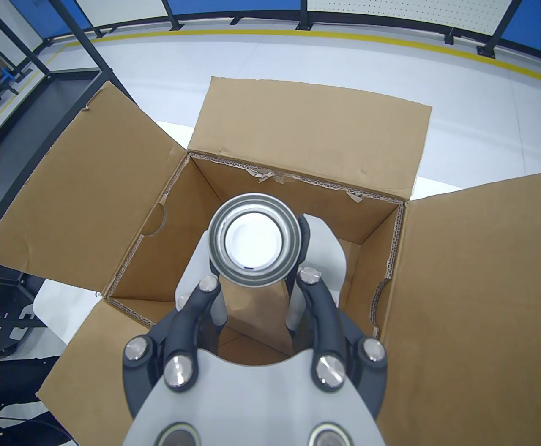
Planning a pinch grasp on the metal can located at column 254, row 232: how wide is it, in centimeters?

4.1 cm

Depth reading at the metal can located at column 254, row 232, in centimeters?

8.9 cm

